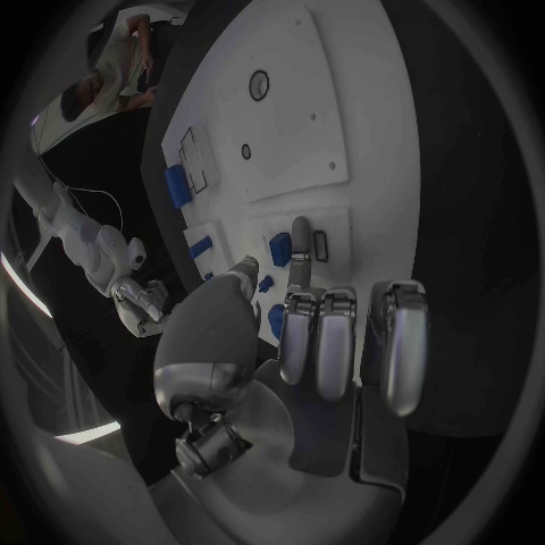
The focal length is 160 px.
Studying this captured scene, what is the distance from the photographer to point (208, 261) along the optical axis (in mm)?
275

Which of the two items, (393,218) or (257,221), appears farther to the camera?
(257,221)

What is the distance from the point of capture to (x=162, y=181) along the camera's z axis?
314 millimetres

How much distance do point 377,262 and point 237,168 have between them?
0.15m

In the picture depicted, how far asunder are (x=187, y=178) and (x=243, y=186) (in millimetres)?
122

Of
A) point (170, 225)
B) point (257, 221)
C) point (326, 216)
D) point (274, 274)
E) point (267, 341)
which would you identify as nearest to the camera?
point (326, 216)

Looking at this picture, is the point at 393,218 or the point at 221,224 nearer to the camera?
the point at 393,218

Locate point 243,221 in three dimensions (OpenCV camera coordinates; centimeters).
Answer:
(-3.9, -5.1, 18.7)

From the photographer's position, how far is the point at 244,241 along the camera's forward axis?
20.2 centimetres

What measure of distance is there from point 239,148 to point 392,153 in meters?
0.13

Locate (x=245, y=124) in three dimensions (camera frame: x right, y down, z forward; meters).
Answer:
(-0.026, -0.108, 0.115)

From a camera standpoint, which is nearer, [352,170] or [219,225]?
[352,170]

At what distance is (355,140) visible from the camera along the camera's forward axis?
8.1cm

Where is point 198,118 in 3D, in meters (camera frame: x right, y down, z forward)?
(-0.102, -0.165, 0.151)

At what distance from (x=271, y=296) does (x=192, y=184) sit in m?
0.18

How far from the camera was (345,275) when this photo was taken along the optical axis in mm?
125

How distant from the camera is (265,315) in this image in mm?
255

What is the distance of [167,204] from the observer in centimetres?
35.1

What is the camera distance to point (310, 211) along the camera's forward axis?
121mm

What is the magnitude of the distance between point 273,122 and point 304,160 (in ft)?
0.12

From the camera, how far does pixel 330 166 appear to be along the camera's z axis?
0.307 ft

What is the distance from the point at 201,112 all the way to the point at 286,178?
0.486 feet

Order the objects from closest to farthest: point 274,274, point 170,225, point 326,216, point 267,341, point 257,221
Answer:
point 326,216
point 257,221
point 274,274
point 267,341
point 170,225
